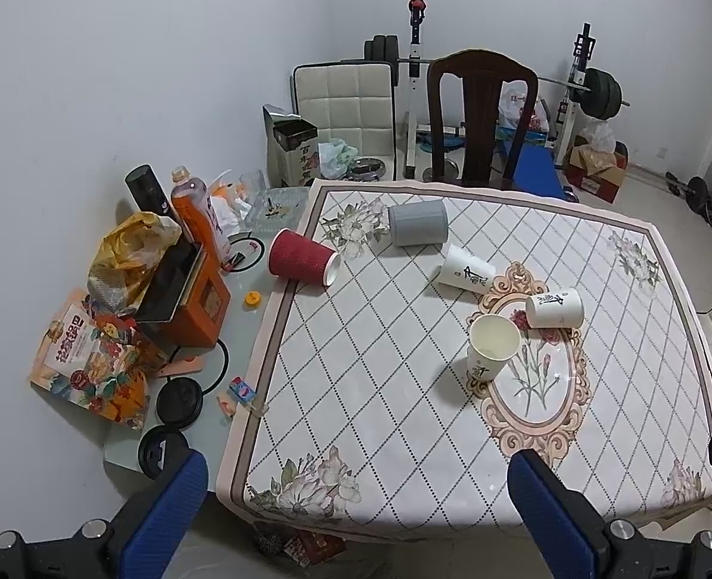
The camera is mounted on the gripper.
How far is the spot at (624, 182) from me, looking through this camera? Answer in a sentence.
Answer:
The estimated depth of the spot at (624, 182) from the camera is 215.4 cm.
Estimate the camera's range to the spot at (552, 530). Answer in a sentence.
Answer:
The spot at (552, 530) lies at roughly 7.0 cm from the camera.
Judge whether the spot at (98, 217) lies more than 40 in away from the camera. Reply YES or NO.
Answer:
NO
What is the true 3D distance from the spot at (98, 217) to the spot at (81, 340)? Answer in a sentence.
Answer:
The spot at (98, 217) and the spot at (81, 340) sit about 21.6 cm from each other.
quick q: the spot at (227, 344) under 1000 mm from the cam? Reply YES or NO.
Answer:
YES
